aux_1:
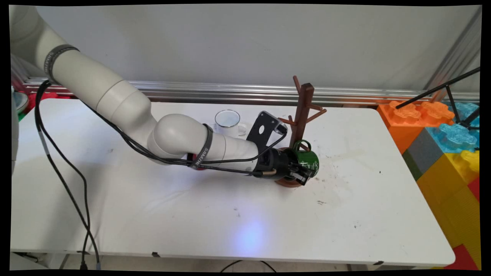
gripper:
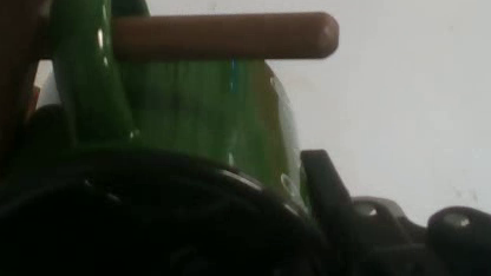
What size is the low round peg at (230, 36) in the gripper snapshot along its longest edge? roughly 1.8 inches
